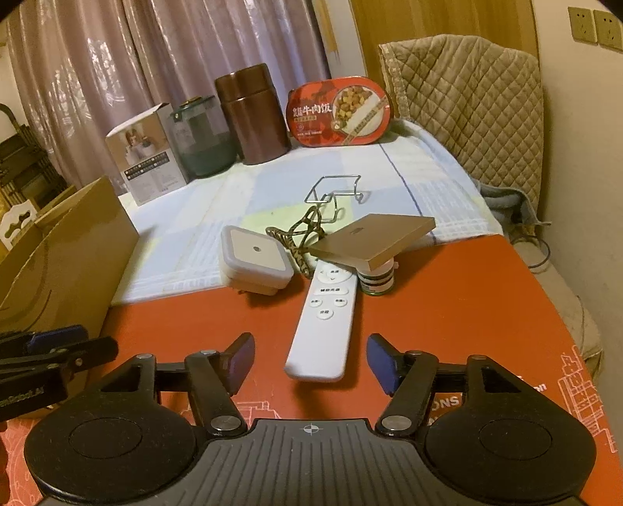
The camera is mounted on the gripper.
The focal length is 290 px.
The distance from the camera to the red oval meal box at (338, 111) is 47.5 cm.
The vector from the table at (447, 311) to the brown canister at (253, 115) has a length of 47.8 cm.
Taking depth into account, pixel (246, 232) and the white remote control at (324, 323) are 12.3 cm apart.
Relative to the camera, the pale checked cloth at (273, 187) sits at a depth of 44.3 cm.
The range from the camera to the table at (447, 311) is 20.9 cm.
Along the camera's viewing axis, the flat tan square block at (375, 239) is 24.2 cm out.
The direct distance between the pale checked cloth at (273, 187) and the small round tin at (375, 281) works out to 27.7 cm.
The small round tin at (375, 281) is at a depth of 23.0 cm.
